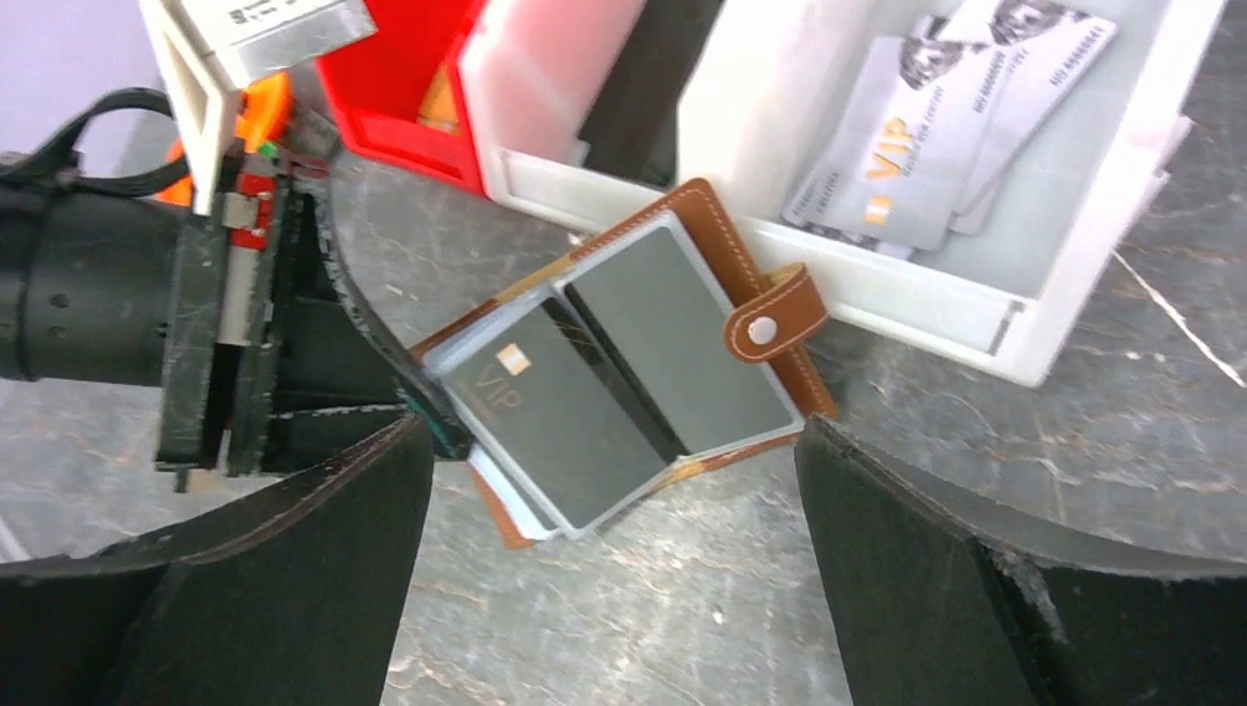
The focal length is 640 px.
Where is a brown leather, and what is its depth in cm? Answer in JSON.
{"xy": [790, 309], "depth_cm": 20.8}
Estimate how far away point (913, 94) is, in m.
0.25
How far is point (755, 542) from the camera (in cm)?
24.7
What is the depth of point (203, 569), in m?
0.07
